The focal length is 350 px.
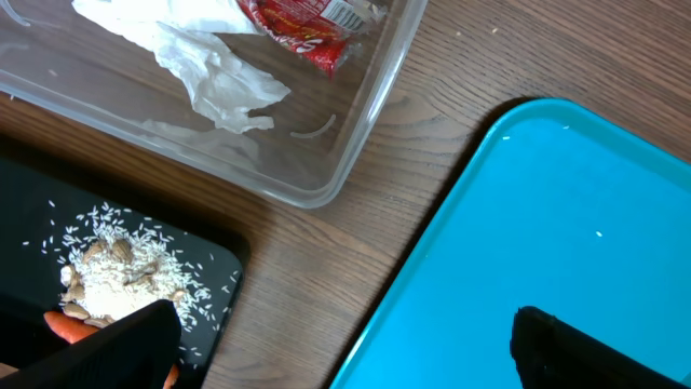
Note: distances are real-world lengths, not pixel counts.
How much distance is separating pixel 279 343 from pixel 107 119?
243 millimetres

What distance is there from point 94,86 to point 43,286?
0.639 ft

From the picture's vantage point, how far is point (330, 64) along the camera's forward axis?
0.199 meters

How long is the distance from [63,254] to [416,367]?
1.117ft

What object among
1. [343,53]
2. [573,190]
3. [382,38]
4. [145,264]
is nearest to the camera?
[343,53]

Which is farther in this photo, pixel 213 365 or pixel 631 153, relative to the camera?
pixel 213 365

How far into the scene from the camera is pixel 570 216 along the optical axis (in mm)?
286

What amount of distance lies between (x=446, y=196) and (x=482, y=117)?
67mm

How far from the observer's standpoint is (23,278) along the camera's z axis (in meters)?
0.321

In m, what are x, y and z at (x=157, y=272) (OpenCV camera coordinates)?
(-0.168, 0.069, 0.307)

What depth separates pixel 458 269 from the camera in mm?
303

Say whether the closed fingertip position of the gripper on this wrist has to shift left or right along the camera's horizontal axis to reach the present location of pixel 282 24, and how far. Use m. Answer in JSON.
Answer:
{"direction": "left", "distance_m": 0.039}

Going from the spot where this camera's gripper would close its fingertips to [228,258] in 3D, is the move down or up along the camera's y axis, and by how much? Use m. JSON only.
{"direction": "down", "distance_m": 0.023}

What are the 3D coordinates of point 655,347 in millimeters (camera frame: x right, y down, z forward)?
(279, 138, 315)

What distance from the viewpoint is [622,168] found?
0.899ft

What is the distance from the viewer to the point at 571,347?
0.072 metres

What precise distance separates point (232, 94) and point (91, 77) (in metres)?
0.124

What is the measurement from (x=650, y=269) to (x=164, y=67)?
16.47 inches

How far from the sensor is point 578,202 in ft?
0.928

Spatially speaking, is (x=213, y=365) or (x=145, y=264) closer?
(x=145, y=264)

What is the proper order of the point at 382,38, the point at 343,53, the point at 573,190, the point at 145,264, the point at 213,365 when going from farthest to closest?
the point at 213,365 > the point at 145,264 > the point at 573,190 > the point at 382,38 > the point at 343,53

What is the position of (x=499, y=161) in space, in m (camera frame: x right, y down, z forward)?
(0.120, -0.026, 0.277)

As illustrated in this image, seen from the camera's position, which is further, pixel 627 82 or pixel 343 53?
pixel 627 82

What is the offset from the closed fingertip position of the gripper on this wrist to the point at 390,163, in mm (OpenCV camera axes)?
(36, -59, 189)

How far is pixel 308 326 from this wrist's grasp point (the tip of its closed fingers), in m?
0.252

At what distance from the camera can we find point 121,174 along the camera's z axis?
11.61 inches

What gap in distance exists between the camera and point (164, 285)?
0.310 metres
